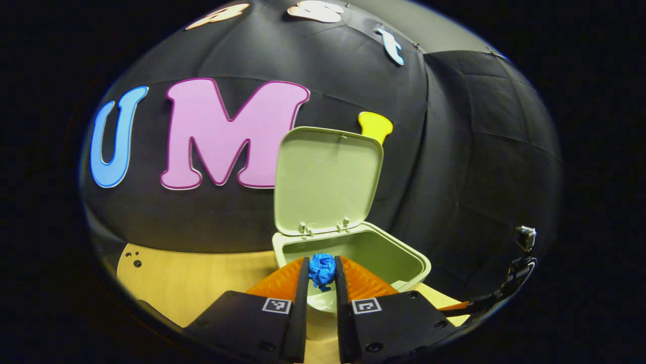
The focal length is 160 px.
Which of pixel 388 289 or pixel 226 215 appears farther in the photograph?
pixel 226 215

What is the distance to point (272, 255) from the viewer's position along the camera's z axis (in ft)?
1.71

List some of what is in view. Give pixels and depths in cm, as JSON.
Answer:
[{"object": "smooth pale-green plastic bin", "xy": [411, 260], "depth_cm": 21.5}]

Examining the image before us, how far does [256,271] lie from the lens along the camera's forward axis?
1.380 ft

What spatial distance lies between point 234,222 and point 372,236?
0.36 metres

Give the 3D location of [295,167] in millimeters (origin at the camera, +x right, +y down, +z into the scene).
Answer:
(-40, -29, 229)

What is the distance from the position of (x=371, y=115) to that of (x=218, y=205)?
547 mm

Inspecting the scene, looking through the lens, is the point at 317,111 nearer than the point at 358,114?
Yes

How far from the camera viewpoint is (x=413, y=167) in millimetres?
678

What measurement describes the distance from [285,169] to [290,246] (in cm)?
14.6

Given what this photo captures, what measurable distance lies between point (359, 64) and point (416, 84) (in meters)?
0.34

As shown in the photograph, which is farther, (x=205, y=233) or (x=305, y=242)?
(x=205, y=233)

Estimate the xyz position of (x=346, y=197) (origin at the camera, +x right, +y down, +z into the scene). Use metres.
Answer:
(0.043, 0.026, 0.290)

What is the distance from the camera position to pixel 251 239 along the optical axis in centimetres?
44.2

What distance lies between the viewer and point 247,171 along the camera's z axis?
1.174 ft

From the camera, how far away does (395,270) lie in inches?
9.64

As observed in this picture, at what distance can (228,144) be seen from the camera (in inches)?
12.43

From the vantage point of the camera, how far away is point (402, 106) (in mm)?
522
